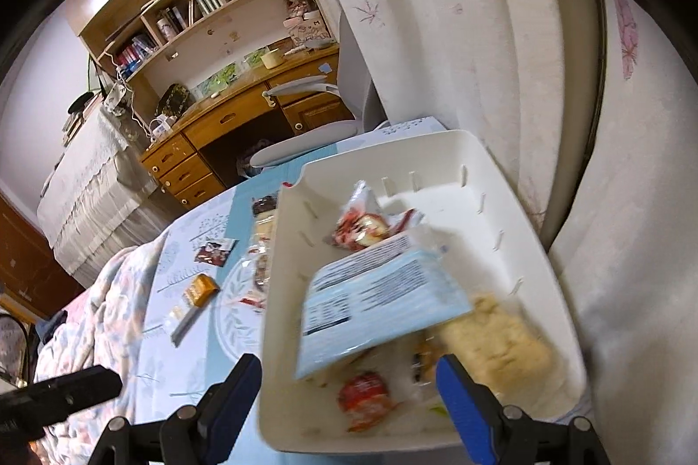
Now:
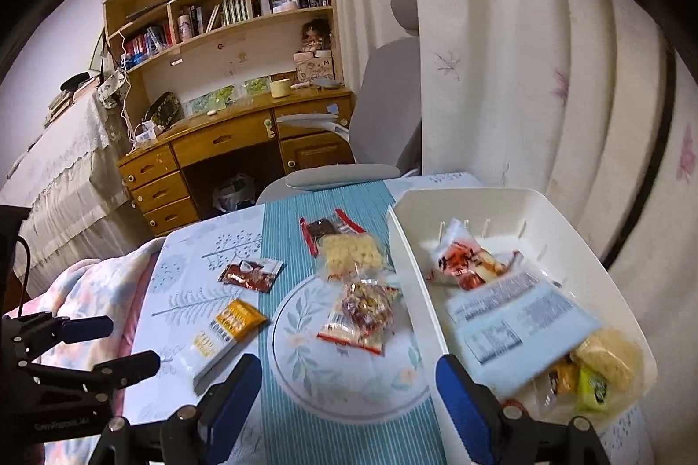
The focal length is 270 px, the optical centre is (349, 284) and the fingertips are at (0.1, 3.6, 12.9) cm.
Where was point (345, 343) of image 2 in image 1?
[257, 306]
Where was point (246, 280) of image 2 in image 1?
[209, 258]
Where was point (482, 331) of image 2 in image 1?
[323, 303]
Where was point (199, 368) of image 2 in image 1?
[174, 328]
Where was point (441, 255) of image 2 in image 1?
[339, 221]
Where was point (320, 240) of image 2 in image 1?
[256, 218]
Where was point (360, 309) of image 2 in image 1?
[261, 279]
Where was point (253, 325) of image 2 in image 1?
[207, 294]
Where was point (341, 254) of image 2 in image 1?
[265, 230]
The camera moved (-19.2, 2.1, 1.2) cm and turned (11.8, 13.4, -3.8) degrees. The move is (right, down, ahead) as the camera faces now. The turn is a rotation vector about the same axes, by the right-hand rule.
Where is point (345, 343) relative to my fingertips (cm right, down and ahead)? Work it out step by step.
In image 1: (257, 306)
Lens distortion: small
Without the rotation = (257, 306) rotated by (-11.8, -13.4, 3.8) degrees = (170, 361)
Disparity in x = 170 - 345 = -175 px
Pixels from centre = 170 - 349 = -179 px
Depth = (focal length × move right - pixels from centre × move ahead) / disparity = (270 × (-19.2) - (-179) × 1.2) / (-175) = (-5184 - (-214.8)) / (-175) = -4969.2 / (-175) = 28.4 cm
Right of the camera = (x - centre x) × depth / focal length = (345 - 349) × 28.4 / 270 = -0.4 cm
Down from the camera = (y - centre y) × depth / focal length = (343 - 284) × 28.4 / 270 = 6.2 cm
Offset = (right, down, depth) - fingertips = (-0.4, 6.2, 28.4) - (0.1, 3.6, 12.9) = (-0.5, 2.6, 15.5) cm
Would closing now pinch that exact spot? no
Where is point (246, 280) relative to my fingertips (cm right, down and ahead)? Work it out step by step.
In image 1: (209, 258)
Lens distortion: too large to triangulate
Estimated depth ≈ 33.7 cm
Right of the camera ≈ -13.5 cm
Down from the camera ≈ -0.5 cm
Offset = (right, down, depth) - fingertips = (-13.5, -0.5, 33.7) - (0.1, 3.6, 12.9) = (-13.6, -4.1, 20.8) cm
Would closing now pinch that exact spot? no
